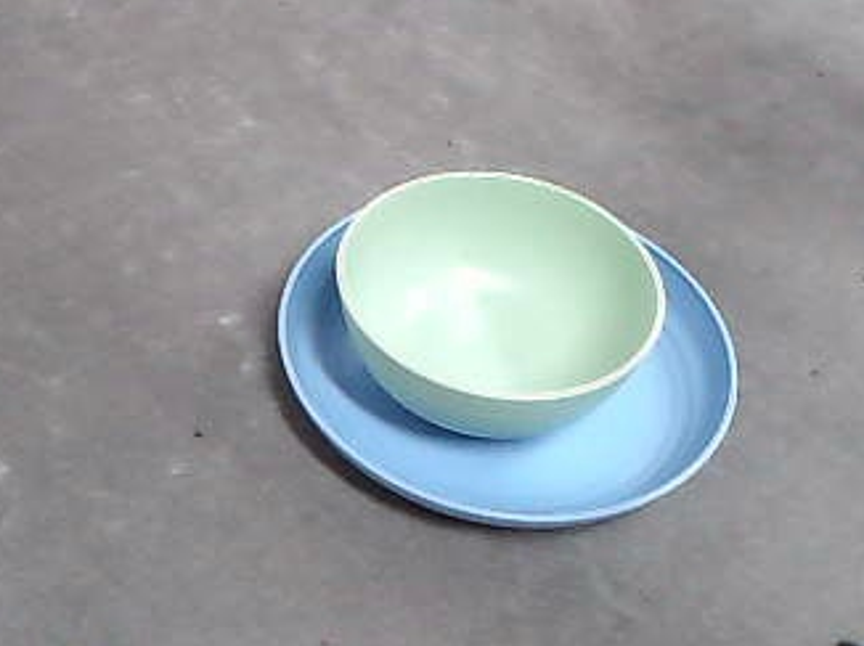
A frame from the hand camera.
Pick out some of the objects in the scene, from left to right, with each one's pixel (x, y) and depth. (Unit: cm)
light green bowl: [496, 305]; 55.6 cm
blue plate: [653, 432]; 51.2 cm

